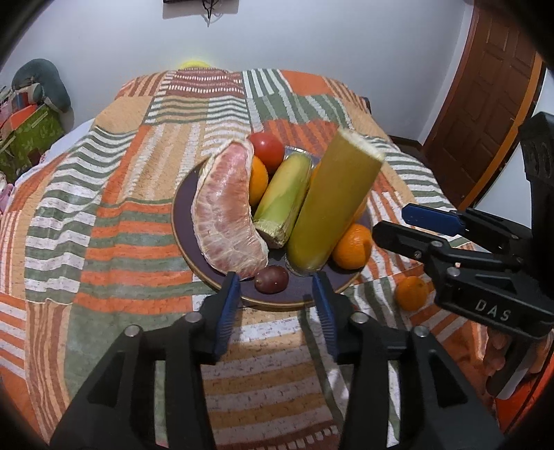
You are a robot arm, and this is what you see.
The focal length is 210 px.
Quick one: in the image, is the mandarin right of the pink pomelo wedge or left of it? -> right
Does the width of the small purple fruit seen at (x=272, y=279) fall short of 0.5 inches? Write 1 for yes and 0 for no. -> 0
vertically in the picture, does the tomato seen at (x=267, y=149) go down or up to reach the small purple fruit seen at (x=272, y=279)? -> down
Please say which way the dark purple plate seen at (x=181, y=218) must be moved horizontally for it to be centred in this photo. -> right
Answer right or left: where is the tomato seen at (x=267, y=149) relative to the mandarin in the photo? -> left
To end up at the dark purple plate seen at (x=181, y=218), should the small purple fruit seen at (x=272, y=279) be nudged left or right? -> left
Judging by the image, which way, down or up, should the tomato seen at (x=267, y=149) go to reach the mandarin? -> down
